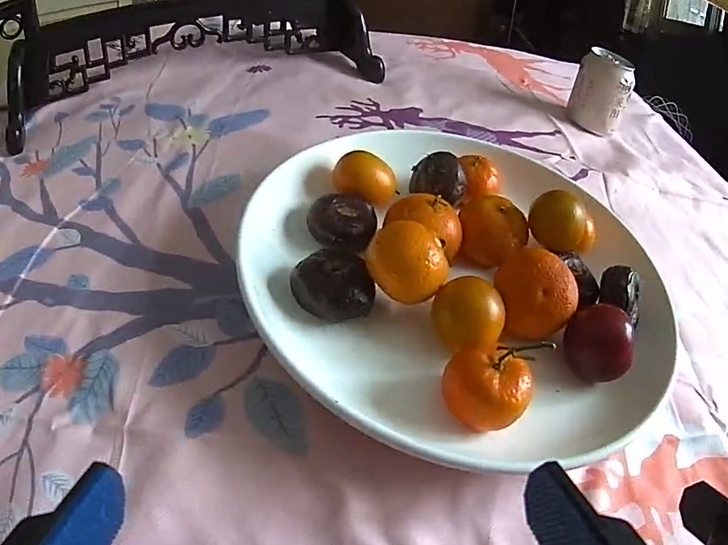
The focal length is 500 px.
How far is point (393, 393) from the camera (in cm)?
22.7
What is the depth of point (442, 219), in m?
0.26
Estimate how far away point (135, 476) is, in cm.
19.6
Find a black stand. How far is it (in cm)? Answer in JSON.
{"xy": [55, 60], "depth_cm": 39.6}
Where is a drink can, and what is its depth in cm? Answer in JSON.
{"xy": [607, 78], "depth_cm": 41.5}
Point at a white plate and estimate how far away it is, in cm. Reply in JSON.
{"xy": [373, 370], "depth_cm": 23.5}
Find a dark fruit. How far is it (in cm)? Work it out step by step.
Pixel: (333, 287)
Edges: (290, 285), (374, 285)
Apparent size = 374 - 290 = 84 px
True size: about 4.2 cm
Distance from the camera = focal length * true size / apparent size = 500 * 4.2 / 84 = 25.0 cm
